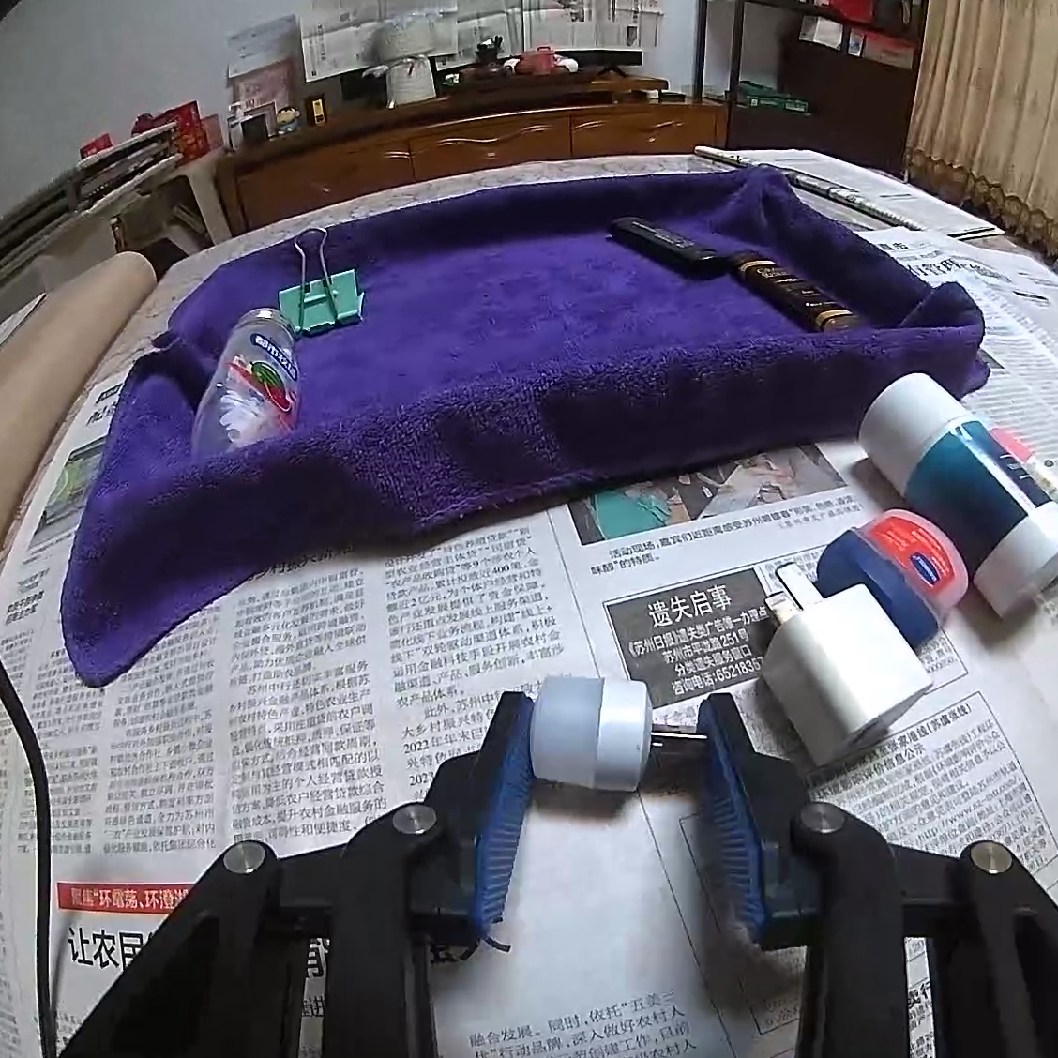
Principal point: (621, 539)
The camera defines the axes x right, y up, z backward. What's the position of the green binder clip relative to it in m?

(-0.141, 0.127, -0.232)

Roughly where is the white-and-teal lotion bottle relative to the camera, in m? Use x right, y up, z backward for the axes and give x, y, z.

(0.098, 0.020, -0.140)

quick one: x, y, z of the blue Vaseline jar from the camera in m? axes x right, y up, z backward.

(0.069, -0.001, -0.130)

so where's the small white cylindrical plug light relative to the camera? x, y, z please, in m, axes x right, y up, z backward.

(-0.005, -0.031, -0.105)

